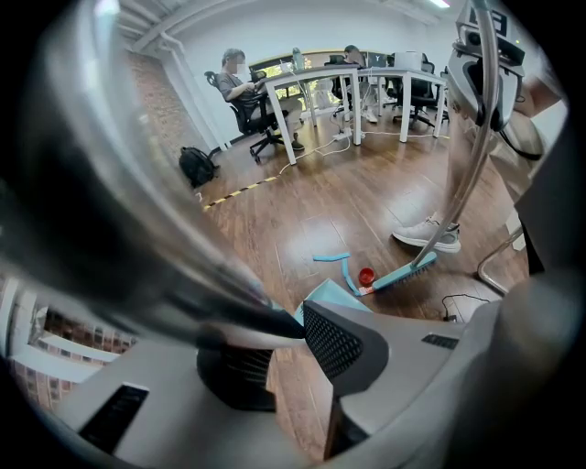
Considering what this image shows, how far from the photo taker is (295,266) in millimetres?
659

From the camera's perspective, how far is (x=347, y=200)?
2.750 feet

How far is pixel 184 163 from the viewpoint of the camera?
1375 mm

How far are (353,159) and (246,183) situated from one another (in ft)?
3.401

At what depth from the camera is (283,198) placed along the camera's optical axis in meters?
0.992

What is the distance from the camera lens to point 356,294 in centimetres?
50.9

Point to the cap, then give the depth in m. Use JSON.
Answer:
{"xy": [365, 276], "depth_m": 0.540}

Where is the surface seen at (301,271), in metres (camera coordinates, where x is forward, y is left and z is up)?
(0.635, -0.052, -0.192)

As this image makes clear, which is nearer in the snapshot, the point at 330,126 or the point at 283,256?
the point at 283,256

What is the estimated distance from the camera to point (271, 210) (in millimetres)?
944

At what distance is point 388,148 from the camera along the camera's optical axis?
1145 mm

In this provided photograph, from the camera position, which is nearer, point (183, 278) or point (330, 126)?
point (183, 278)

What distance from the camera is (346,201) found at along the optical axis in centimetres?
83.4

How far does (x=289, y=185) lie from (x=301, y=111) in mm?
960

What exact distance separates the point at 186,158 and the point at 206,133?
1.386m

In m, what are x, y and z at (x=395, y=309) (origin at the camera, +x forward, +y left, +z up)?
(0.426, -0.413, -0.310)

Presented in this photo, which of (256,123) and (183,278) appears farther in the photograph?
(256,123)

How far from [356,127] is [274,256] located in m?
1.646
